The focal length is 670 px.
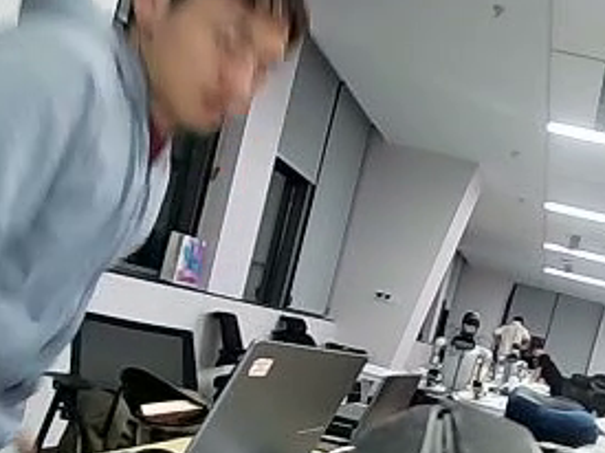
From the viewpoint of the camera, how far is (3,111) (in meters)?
0.879

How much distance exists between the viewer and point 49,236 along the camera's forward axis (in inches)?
37.44

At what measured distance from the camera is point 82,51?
945 millimetres

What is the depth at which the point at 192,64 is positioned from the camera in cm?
99.4

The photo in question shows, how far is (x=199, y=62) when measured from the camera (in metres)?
0.992

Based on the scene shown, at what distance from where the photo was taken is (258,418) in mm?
682

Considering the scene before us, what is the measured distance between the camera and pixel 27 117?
89.0 centimetres

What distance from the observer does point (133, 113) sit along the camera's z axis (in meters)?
1.003

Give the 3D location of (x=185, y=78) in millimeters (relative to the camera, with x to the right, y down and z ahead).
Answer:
(-144, -186, 1000)

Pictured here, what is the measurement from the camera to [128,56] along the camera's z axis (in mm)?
1008
